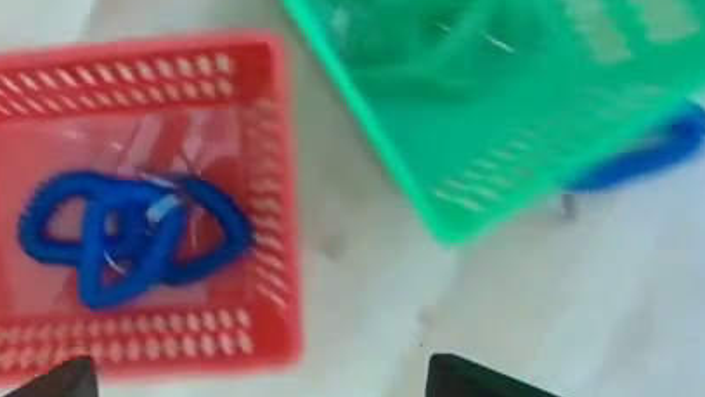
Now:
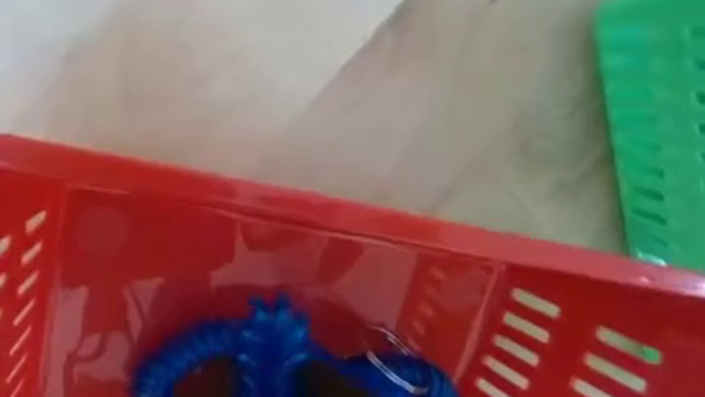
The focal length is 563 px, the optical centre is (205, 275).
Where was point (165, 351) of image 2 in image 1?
[38, 219]
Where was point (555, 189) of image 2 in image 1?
hidden
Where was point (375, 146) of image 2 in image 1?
hidden
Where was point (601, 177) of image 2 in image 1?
[298, 43]
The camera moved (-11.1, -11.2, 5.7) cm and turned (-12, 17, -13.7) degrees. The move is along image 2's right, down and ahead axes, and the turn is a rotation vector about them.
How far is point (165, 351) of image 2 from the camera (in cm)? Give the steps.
Same point in image 1: (38, 219)
Lens distortion: small
Corrected for the turn = (38, 219) rotated by (12, -17, 13.7) degrees = (-144, 8)
Parallax in y = 8 − 351 = -343 px
Pixels from centre = 8 − 275 = -267 px
Depth = (focal length × move down − pixels from centre × move ahead) ÷ parallax = (563 × (-11.2) − (-267) × 5.7) ÷ (-343) = (-6305.6 − (-1521.9)) ÷ (-343) = -4783.7 ÷ (-343) = 13.9 cm
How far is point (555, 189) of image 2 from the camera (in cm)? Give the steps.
Same point in image 1: hidden, so can't triangulate
Depth by eye ≈ 15.6 cm
